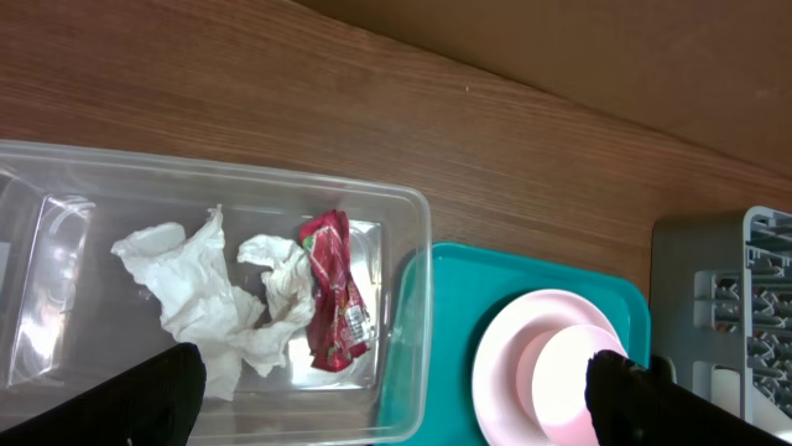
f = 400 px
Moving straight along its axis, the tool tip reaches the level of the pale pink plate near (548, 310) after 27.4 centimeters.
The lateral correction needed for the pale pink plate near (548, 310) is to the right.
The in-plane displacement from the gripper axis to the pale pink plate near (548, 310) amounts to 16.2 centimeters right and 19.9 centimeters down.
